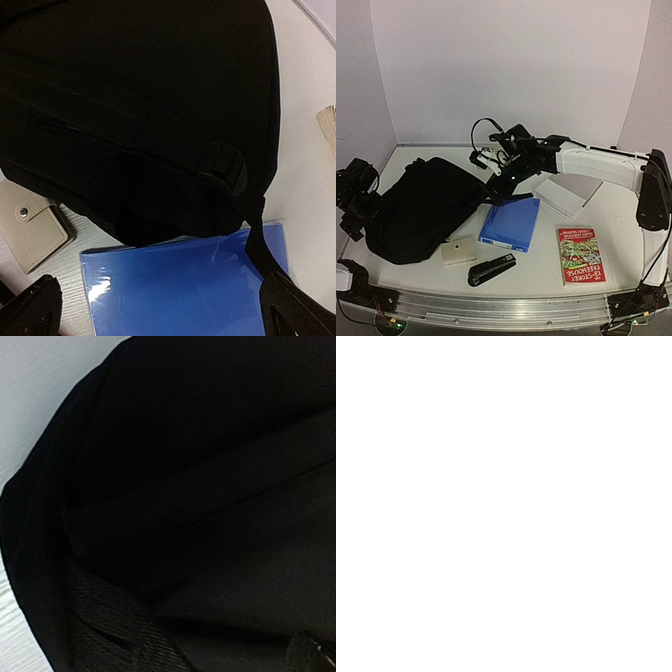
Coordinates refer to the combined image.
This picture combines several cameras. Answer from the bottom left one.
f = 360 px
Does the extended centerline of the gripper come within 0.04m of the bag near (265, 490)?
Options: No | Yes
No
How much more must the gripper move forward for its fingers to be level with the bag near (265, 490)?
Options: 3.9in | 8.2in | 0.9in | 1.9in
3.9in
